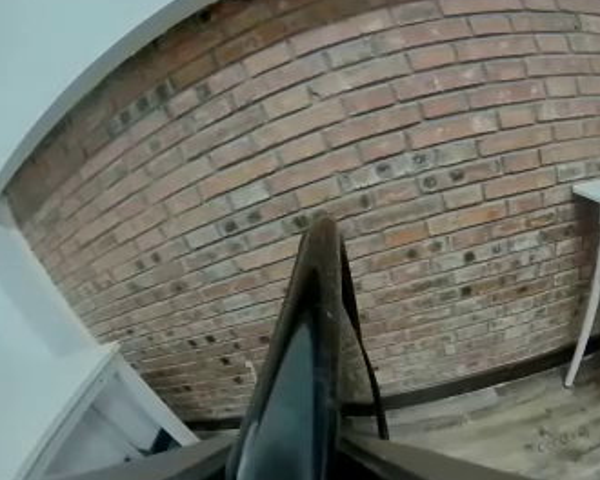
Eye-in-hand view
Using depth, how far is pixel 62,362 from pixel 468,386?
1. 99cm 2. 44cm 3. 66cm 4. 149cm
4
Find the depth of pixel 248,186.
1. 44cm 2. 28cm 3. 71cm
3
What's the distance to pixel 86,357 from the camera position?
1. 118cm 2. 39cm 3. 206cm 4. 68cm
4
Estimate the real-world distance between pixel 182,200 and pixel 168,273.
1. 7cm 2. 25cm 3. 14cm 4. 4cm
2
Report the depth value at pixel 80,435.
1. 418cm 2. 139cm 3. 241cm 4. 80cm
4
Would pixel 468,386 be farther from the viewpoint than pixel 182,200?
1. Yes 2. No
1
